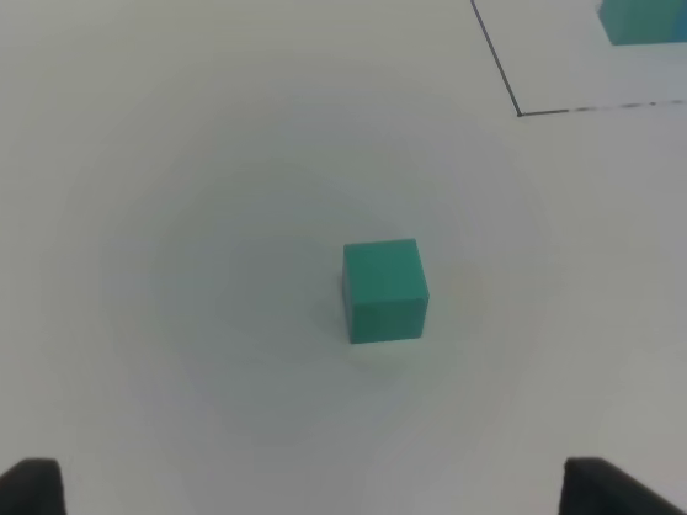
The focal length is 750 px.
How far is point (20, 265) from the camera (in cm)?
46.1
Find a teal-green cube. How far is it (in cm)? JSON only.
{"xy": [384, 283], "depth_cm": 39.6}
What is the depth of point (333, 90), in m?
0.548
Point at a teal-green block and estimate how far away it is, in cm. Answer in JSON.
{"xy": [630, 21], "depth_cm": 56.4}
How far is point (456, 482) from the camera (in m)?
0.376
